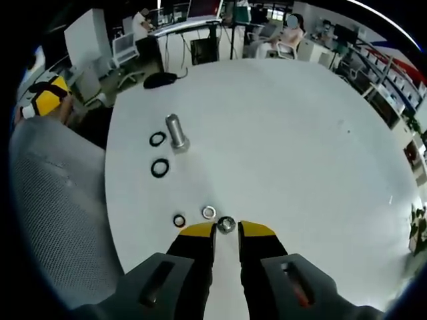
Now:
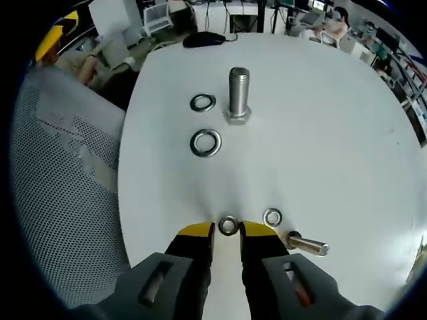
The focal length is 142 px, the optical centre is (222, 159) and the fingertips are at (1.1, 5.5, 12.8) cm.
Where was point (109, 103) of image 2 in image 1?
[91, 143]
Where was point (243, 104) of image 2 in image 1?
[181, 138]
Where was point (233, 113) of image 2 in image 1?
[176, 145]
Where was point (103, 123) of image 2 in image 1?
[86, 158]
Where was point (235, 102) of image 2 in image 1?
[175, 138]
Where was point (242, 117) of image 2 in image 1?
[182, 146]
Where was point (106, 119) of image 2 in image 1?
[89, 155]
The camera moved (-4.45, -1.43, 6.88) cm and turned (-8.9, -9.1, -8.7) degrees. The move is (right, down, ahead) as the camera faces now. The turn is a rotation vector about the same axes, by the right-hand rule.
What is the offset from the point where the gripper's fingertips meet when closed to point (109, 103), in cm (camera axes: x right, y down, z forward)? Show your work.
Match in image 1: (91, 143)
Lens distortion: too large to triangulate
Estimated depth ≈ 16.6 cm
Right of the camera ≈ -19.0 cm
Down from the camera ≈ -9.5 cm
From the fingertips = (right, down, depth) − fingertips = (-19.0, -9.5, 16.6) − (1.1, 5.5, 12.8) = (-20.1, -15.0, 3.8) cm
Between the fingers? no
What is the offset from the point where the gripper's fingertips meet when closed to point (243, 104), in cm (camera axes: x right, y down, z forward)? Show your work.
Match in image 1: (181, 138)
Lens distortion: too large to triangulate
Estimated depth ≈ 14.2 cm
Right of the camera ≈ 2.3 cm
Down from the camera ≈ -5.9 cm
From the fingertips = (right, down, depth) − fingertips = (2.3, -5.9, 14.2) − (1.1, 5.5, 12.8) = (1.2, -11.4, 1.4) cm
Between the fingers? no
